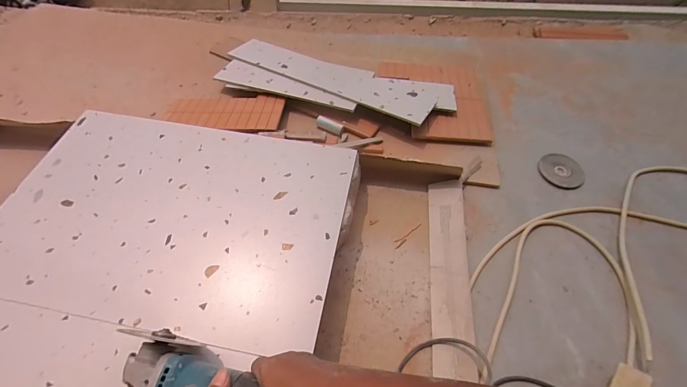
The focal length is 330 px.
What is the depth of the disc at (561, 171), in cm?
77.0
